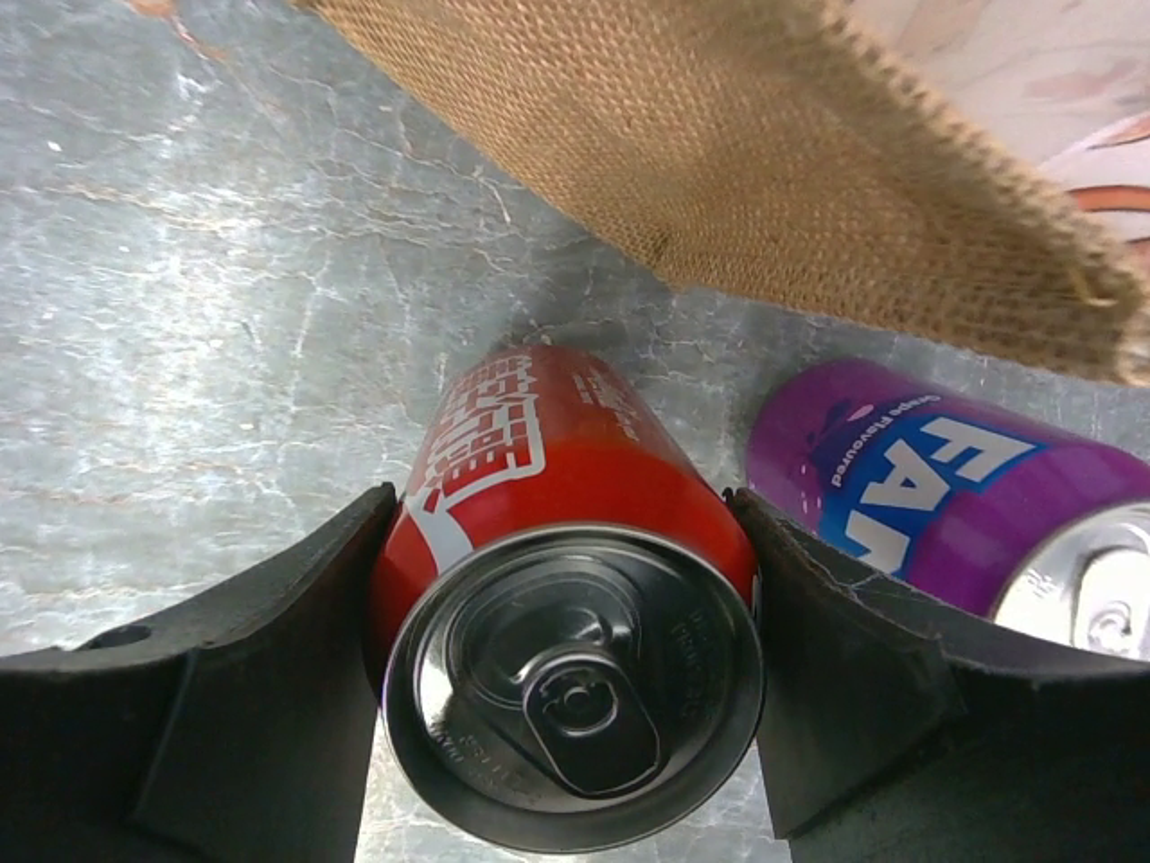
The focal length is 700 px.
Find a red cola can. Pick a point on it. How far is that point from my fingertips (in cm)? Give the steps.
Where the fingertips would meet: at (566, 513), depth ≈ 14.9 cm
Red cola can: at (565, 576), depth ≈ 9.5 cm
Forward = object depth - fingertip depth = 9.5 - 14.9 = -5.4 cm
Right of the fingertips ≈ 0.0 cm
Down from the fingertips ≈ 0.3 cm
Distance = √(forward² + right² + down²) = √((-5.4)² + 0.0² + 0.3²) = 5.4 cm
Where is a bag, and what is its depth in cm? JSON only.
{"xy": [748, 144], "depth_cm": 11.0}
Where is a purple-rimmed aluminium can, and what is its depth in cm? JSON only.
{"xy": [1012, 516], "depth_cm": 13.2}
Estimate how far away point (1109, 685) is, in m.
0.045
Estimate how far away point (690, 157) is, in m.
0.127
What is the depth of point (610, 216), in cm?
19.7
